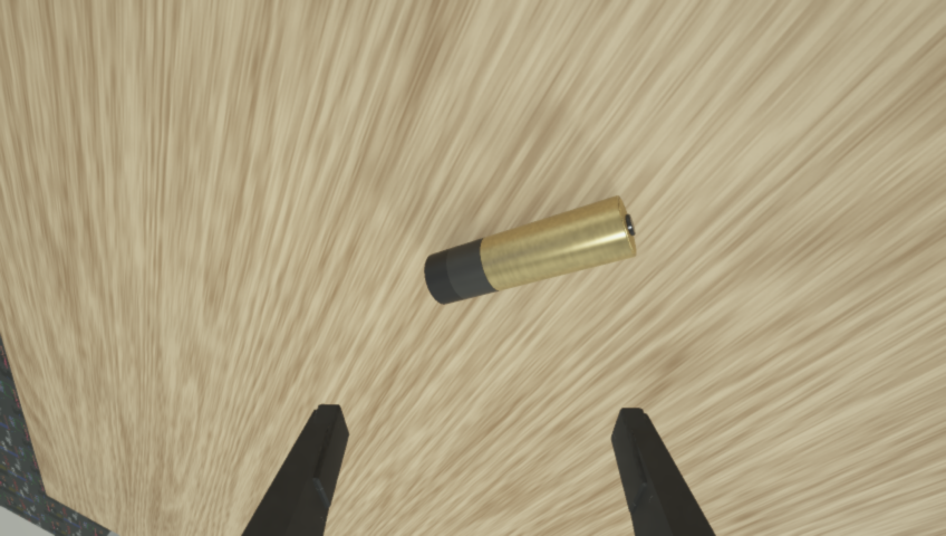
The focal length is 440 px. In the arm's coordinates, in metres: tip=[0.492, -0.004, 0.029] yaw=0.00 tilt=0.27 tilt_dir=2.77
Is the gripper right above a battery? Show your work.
Battery: pixel (533, 252)
Going straight down, the gripper lands at: (515, 307)
Offset right in the image: about 0.007 m
Offset up in the image: about 0.034 m
Image right, in the arm's axes = (cos(yaw), sin(yaw)) = (cos(0.00), sin(0.00)) = (1.000, 0.000)
Image up, in the arm's axes = (-sin(yaw), cos(yaw)) = (0.000, 1.000)
Move = offset right * image right + offset up * image up = 0.007 * (1.000, 0.000) + 0.034 * (0.000, 1.000) = (0.007, 0.034) m
Goal = tip + move = (0.492, -0.004) + (0.007, 0.034) = (0.499, 0.030) m
Distance to move = sqrt(0.007^2 + 0.034^2) = 0.035 m
Lined up (within 0.02 m)? 0.035 >= 0.02, so no
